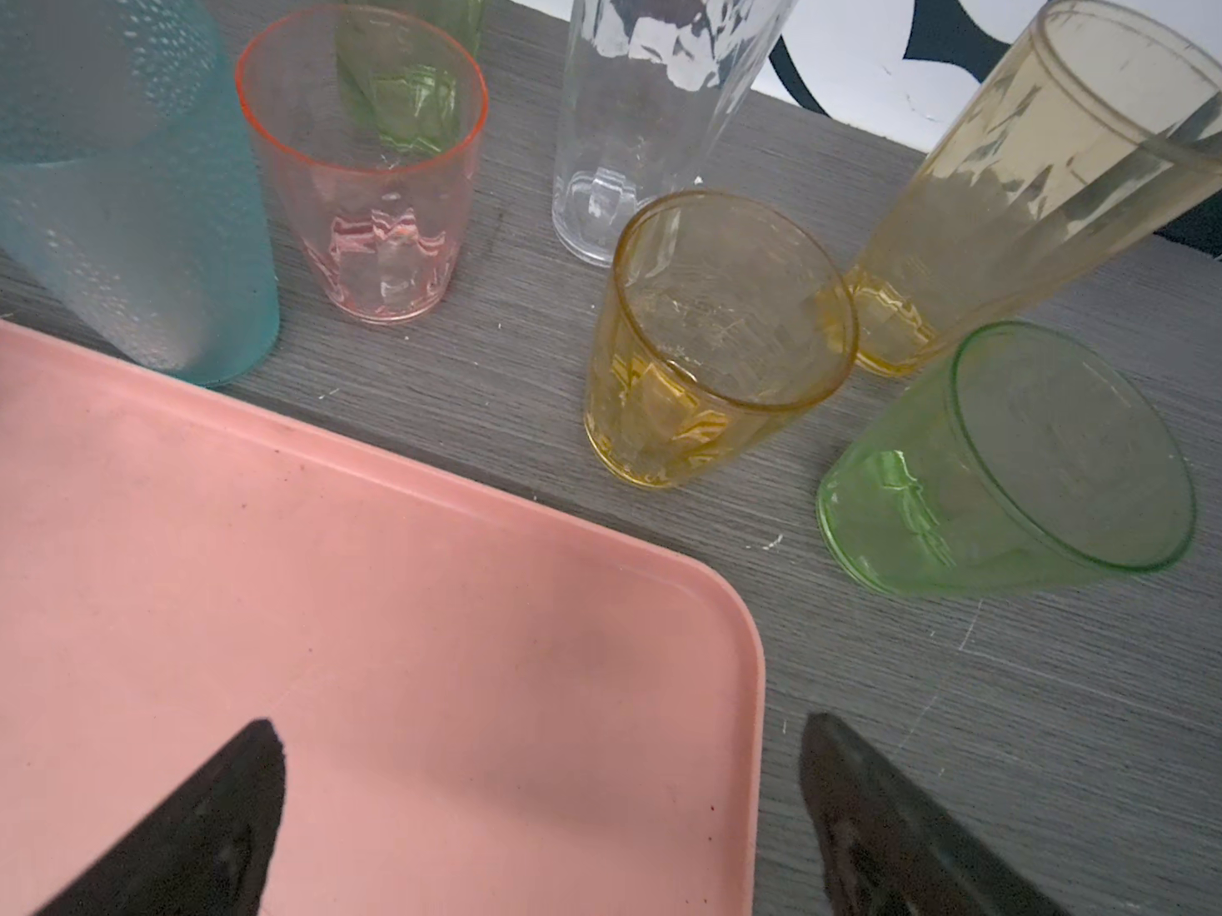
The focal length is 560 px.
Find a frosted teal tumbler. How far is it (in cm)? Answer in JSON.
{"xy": [43, 74], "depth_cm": 17.2}
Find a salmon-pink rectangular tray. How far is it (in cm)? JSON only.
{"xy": [160, 567], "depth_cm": 19.8}
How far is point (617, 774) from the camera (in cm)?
19.4
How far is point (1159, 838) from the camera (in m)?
0.219
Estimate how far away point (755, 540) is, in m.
0.245
